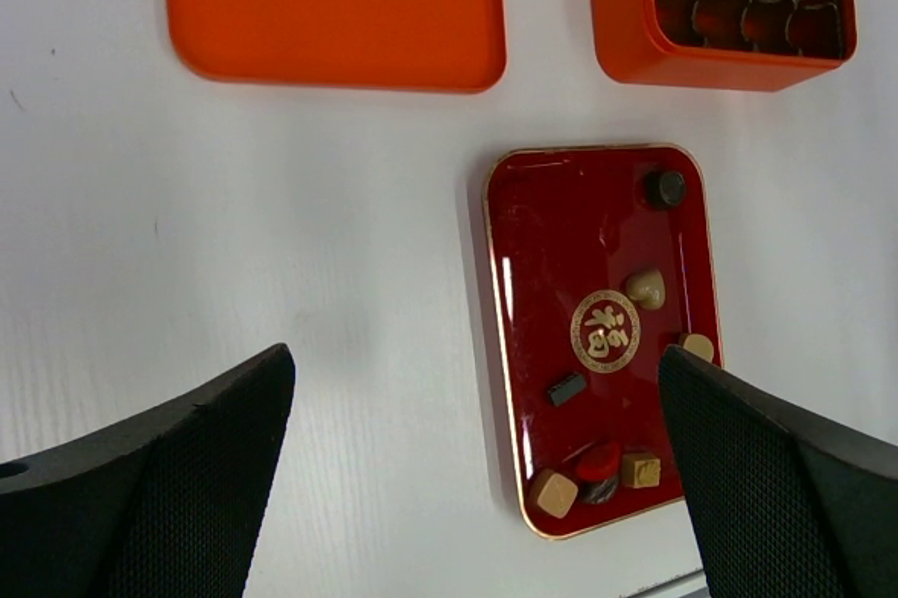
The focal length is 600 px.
<question>To bring the tan square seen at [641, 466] to the middle of the view, should the viewport pan right or left?</question>
<answer>right</answer>
<question>Suppose the planner flips the frame vertically. Which side, right or left, holds the tan square?</question>
<answer>right</answer>
